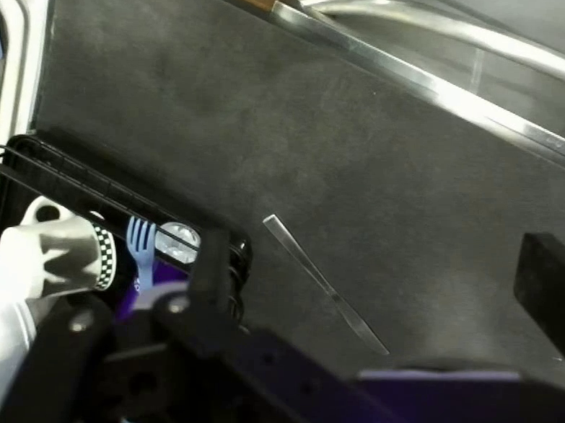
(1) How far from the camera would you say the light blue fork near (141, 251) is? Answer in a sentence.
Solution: Relative to the camera, the light blue fork near (141, 251) sits at a depth of 50.8 centimetres.
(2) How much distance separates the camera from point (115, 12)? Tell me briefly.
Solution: Point (115, 12) has a depth from the camera of 50.2 centimetres.
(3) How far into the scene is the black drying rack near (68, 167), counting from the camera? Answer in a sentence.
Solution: The depth of the black drying rack near (68, 167) is 53.9 centimetres.
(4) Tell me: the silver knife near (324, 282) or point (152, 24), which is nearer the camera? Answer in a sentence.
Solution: Between the silver knife near (324, 282) and point (152, 24), the lens is nearest to point (152, 24).
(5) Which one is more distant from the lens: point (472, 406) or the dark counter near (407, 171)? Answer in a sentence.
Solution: Of point (472, 406) and the dark counter near (407, 171), the one with the larger depth is the dark counter near (407, 171).
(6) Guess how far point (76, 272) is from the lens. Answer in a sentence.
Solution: From the look of it, point (76, 272) is 51.6 centimetres from the camera.
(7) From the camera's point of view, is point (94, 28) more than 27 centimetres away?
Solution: yep
